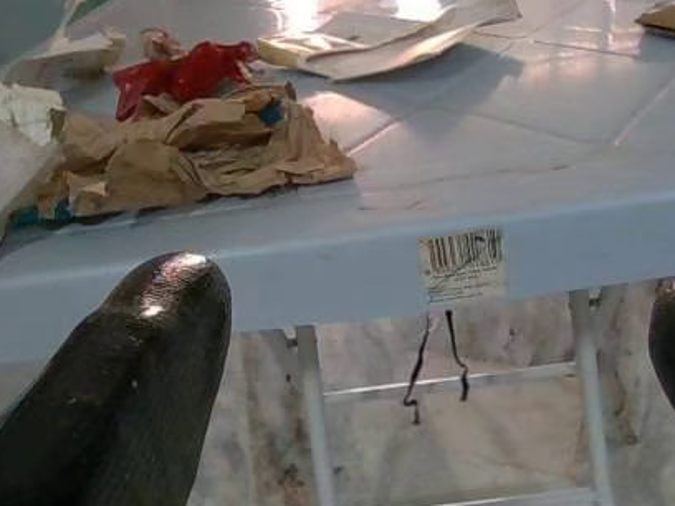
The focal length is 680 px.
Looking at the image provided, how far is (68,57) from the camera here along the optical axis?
19.14 inches

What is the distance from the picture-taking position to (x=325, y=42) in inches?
18.86

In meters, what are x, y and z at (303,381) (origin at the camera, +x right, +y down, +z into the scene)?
(-0.042, 0.157, 0.824)

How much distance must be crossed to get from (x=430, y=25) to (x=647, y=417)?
2.784 ft

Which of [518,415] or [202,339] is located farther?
[518,415]

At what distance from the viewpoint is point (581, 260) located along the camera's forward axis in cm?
25.9

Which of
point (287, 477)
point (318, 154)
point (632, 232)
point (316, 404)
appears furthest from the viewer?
point (287, 477)

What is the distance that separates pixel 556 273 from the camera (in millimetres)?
262

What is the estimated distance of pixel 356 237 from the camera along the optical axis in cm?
26.1

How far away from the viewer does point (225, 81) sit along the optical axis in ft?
1.384

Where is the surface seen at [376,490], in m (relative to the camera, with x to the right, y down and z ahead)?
(0.061, 0.377, 1.060)

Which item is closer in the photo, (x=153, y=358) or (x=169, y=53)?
(x=153, y=358)

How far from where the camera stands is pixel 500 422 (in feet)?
3.645

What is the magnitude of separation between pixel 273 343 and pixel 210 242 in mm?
569

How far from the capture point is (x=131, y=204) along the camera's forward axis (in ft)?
0.937

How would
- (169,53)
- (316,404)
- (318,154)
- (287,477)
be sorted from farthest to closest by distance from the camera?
(287,477), (316,404), (169,53), (318,154)

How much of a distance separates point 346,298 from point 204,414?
7.02 inches

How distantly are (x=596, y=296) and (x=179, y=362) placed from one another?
745 millimetres

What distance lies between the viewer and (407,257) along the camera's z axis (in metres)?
0.262

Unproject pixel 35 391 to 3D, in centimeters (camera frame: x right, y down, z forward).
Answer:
(-3.1, 1.4, 7.1)

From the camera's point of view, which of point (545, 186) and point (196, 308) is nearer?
point (196, 308)

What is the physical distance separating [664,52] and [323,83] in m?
0.210

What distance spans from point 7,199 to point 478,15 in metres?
0.328
